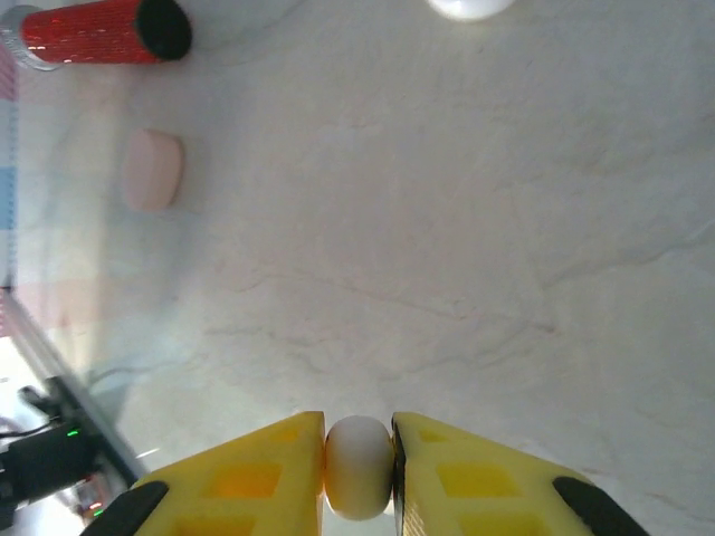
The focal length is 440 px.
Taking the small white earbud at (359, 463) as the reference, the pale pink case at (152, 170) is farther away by 21.0 cm.
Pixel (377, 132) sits 20.7 cm from the camera.
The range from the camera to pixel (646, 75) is 14.1 cm.
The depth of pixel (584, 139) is 15.4 cm.
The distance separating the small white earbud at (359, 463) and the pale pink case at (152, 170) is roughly 27.1 cm.
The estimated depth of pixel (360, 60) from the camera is 20.9 cm.
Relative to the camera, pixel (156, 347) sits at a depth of 35.8 cm.
